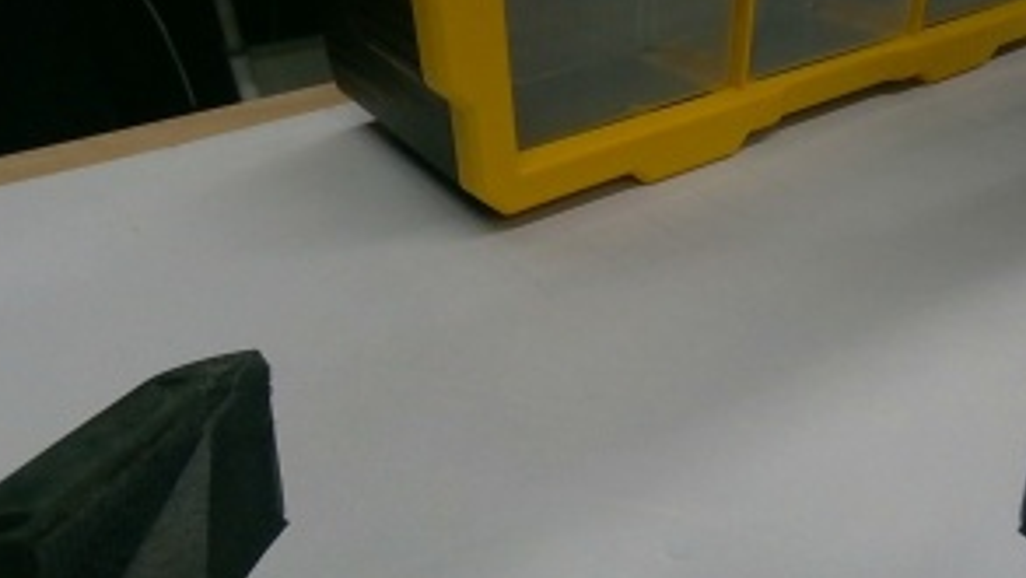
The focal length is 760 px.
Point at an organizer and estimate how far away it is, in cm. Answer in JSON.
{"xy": [572, 54], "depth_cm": 28.0}
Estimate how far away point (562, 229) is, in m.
0.29
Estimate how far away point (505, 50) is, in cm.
25.4
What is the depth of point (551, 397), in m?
0.22
